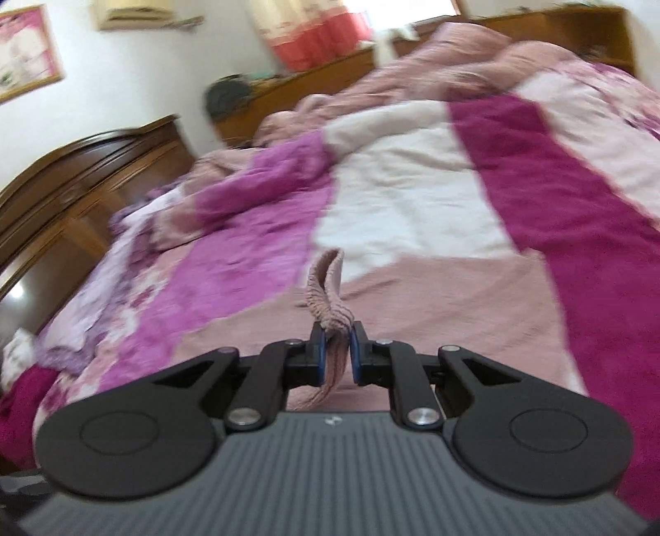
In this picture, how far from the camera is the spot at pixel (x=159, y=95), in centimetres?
About 179.1 cm from the camera.
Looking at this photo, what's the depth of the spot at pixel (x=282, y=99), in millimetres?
2183 mm, roughly.
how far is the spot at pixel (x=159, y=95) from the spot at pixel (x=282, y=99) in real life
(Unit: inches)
Looks like 38.5 in.
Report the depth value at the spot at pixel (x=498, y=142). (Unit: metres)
The camera is 0.459 m from the spot at pixel (x=498, y=142).
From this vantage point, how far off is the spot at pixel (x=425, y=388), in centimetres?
It's 6.7 cm away.
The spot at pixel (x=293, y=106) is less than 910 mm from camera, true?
no
